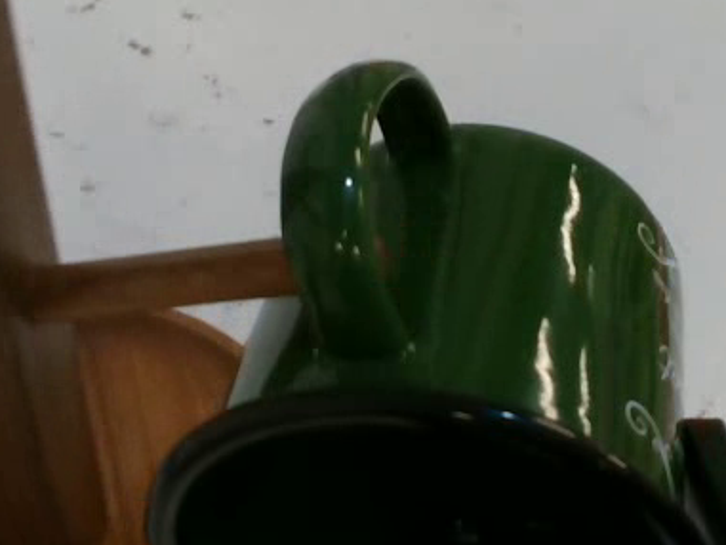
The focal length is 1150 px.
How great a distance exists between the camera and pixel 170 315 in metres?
0.359

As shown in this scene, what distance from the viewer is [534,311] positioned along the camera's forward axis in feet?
0.494

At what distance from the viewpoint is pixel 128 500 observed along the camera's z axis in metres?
0.326

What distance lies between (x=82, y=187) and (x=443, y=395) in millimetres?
274

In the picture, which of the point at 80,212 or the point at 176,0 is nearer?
the point at 80,212

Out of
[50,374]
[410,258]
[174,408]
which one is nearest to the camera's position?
[410,258]

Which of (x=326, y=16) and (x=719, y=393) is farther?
(x=326, y=16)

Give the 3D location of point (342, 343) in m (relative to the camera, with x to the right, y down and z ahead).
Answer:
(-0.002, 0.009, 0.137)

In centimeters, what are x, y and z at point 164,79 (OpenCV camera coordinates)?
(-6.9, -6.8, 41.6)

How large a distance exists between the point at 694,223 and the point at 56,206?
0.718 ft

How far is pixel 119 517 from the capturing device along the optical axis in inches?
12.66

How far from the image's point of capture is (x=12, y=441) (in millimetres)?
219

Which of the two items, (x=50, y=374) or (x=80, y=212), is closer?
(x=50, y=374)

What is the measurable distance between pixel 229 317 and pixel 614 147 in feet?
0.524

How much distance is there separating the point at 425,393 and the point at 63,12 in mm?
333

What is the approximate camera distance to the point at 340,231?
129mm

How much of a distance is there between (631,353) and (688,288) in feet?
0.806

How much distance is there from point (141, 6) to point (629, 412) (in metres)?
0.331

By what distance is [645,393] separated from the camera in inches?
6.09

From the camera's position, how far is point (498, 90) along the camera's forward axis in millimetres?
434

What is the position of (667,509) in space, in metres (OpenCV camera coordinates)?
(0.038, 0.030, 0.141)

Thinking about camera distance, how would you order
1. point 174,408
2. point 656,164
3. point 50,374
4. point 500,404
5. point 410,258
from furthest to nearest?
point 656,164 → point 174,408 → point 50,374 → point 410,258 → point 500,404

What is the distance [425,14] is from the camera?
1.485 feet
